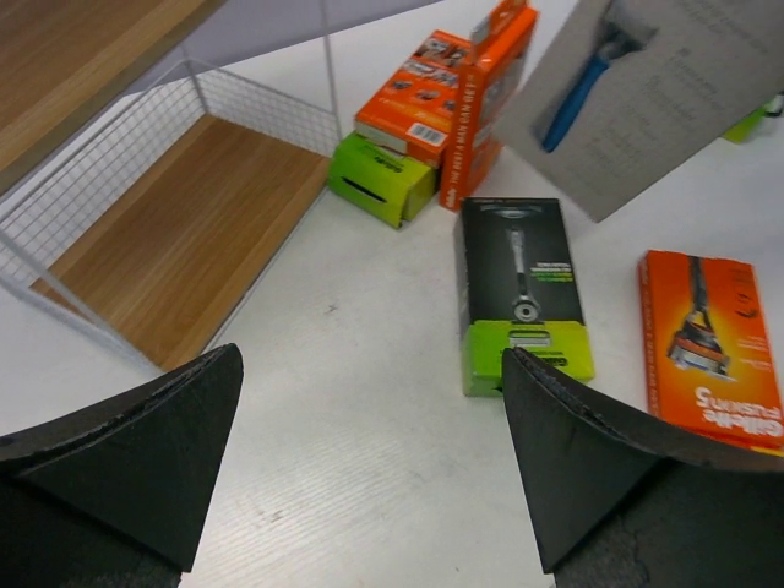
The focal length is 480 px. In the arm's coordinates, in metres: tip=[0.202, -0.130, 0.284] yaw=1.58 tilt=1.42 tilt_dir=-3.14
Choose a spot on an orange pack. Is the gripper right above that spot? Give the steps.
Orange pack: at (708, 361)
Going straight down, the gripper lands at: (384, 494)
Error right in the picture ≈ 0.277 m
Error up in the picture ≈ 0.104 m
Picture right, in the arm's axes = (cos(yaw), sin(yaw)) = (cos(1.58), sin(1.58)) = (-0.009, 1.000)
Picture up, in the arm's axes = (-sin(yaw), cos(yaw)) = (-1.000, -0.009)
Move = error right × picture right + error up × picture up = 0.277 × (-0.009, 1.000) + 0.104 × (-1.000, -0.009) = (-0.106, 0.276) m
Goal = tip + move = (0.202, -0.130) + (-0.106, 0.276) = (0.096, 0.146) m
Length of the move = √((-0.106)² + 0.276²) = 0.296 m
Lined up (within 0.02 m)? 0.296 ≥ 0.02, so no
